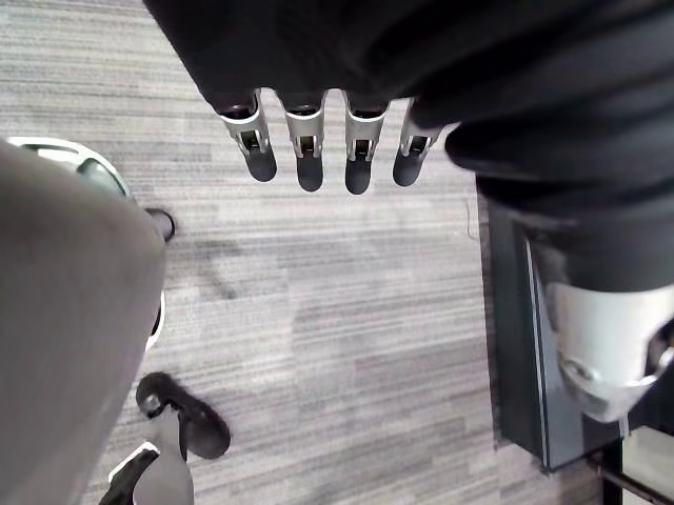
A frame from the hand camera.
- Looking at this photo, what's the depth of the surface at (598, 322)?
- 8.2 centimeters
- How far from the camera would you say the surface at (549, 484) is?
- 80.4 centimeters
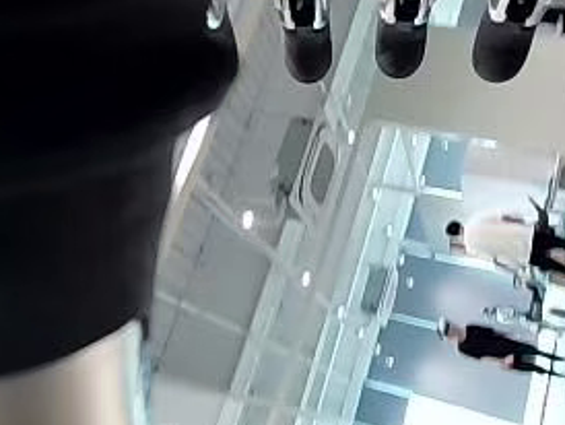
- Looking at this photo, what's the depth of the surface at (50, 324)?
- 6.3 centimeters
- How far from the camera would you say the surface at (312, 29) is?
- 17.7 centimeters
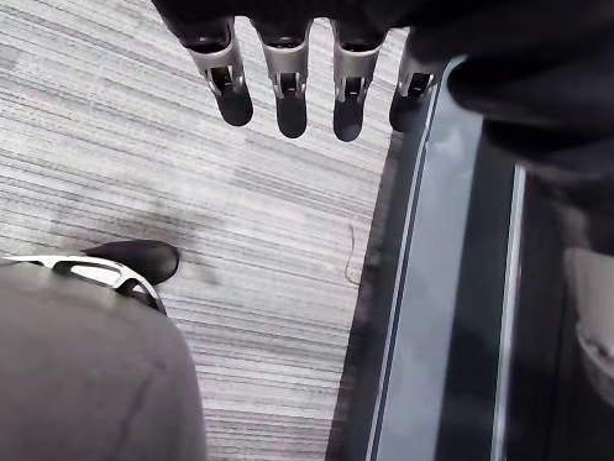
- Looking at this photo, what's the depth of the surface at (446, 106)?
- 57.7 centimeters
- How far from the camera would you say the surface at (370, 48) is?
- 12.0 centimeters
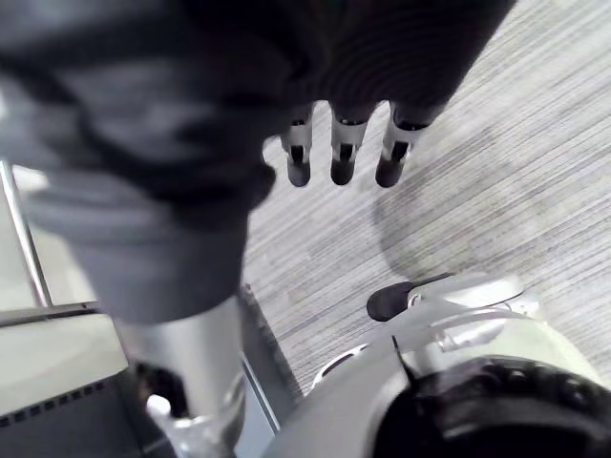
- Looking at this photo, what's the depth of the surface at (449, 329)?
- 18.2 centimeters
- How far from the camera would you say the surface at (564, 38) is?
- 51.0 centimeters
